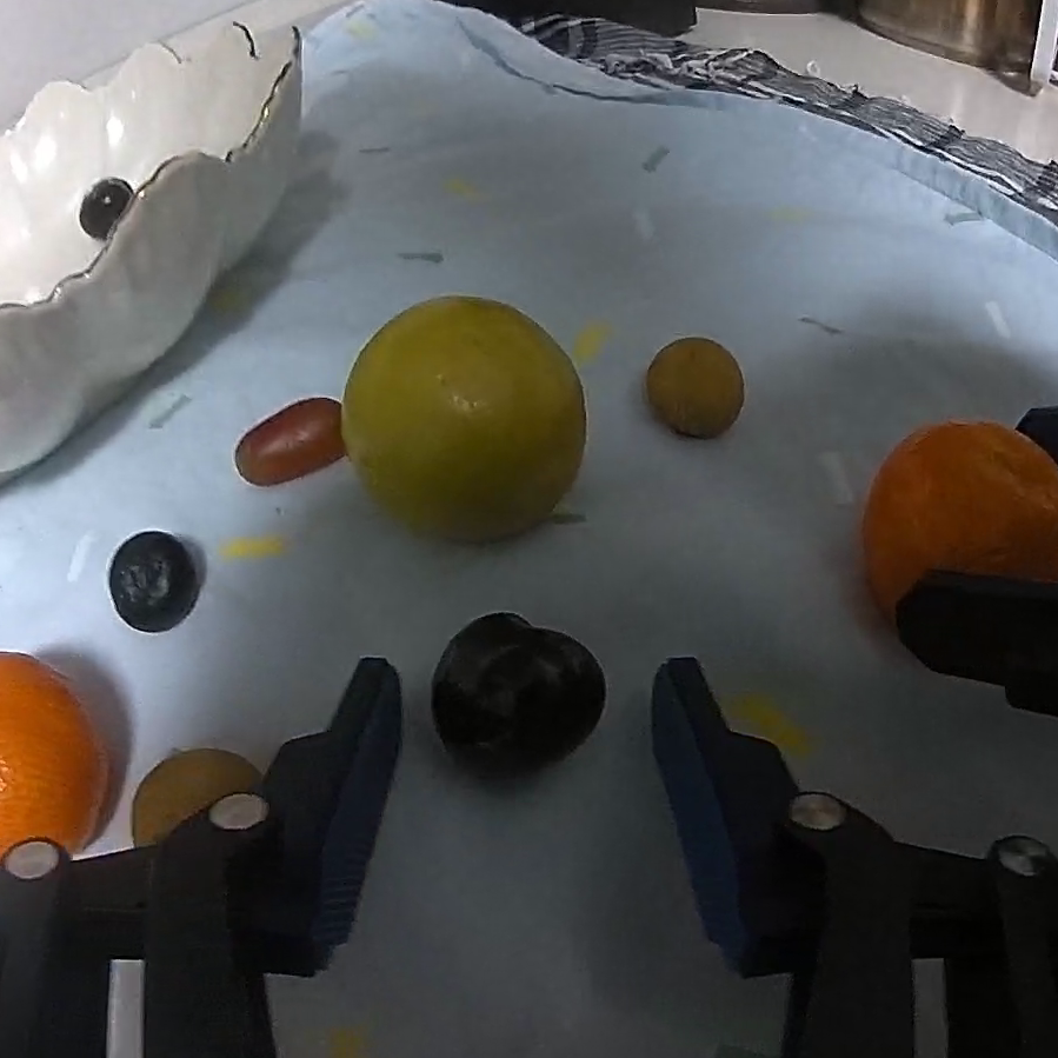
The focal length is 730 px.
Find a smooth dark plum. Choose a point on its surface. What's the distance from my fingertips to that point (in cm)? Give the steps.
Where the fingertips would meet: at (524, 680), depth ≈ 13.1 cm
Smooth dark plum: at (518, 693), depth ≈ 11.0 cm
Forward = object depth − fingertip depth = 11.0 − 13.1 = -2.1 cm
Right of the fingertips ≈ -0.1 cm
Down from the fingertips ≈ -0.3 cm
Distance = √(forward² + right² + down²) = √((-2.1)² + (-0.1)² + (-0.3)²) = 2.1 cm
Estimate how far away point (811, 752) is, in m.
0.115
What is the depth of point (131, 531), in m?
0.163
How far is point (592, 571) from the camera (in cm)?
14.5
